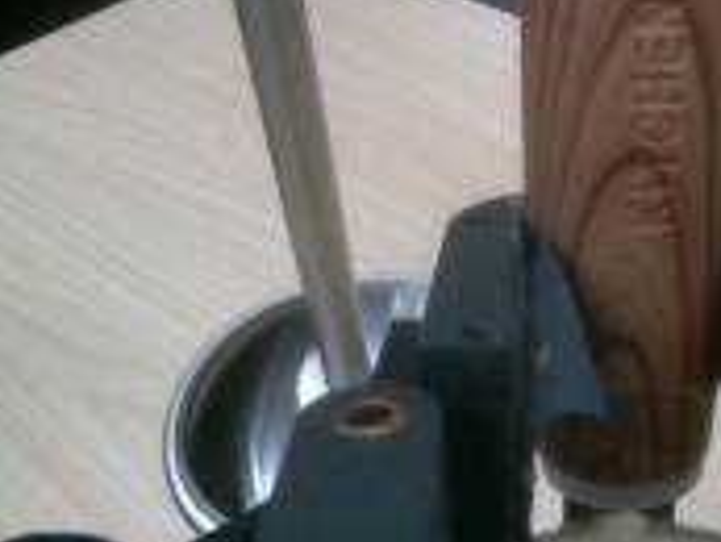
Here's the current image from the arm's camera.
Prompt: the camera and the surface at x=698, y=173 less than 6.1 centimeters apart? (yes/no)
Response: No.

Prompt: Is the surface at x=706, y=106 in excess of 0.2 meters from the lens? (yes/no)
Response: No.

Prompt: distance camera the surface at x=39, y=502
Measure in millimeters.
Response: 372 millimeters.

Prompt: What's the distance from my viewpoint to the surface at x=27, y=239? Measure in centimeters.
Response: 47.8 centimeters.

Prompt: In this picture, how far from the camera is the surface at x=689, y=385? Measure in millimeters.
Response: 96 millimeters.

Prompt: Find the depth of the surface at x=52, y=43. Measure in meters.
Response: 0.605 meters.

